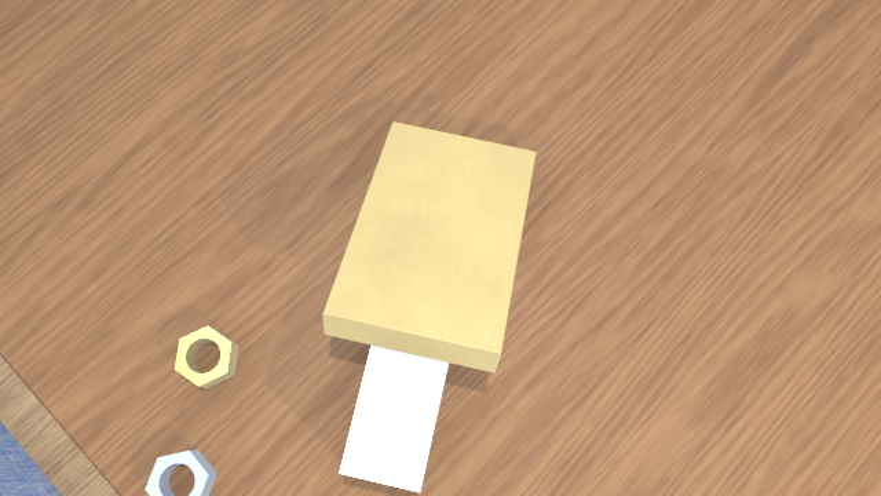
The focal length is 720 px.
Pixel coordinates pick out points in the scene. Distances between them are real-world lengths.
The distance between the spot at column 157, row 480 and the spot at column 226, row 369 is 72 millimeters.
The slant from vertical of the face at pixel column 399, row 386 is 90°.
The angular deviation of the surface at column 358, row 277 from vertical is 67°.
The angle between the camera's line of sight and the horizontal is 75°.
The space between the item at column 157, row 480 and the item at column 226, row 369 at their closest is 37 millimeters.
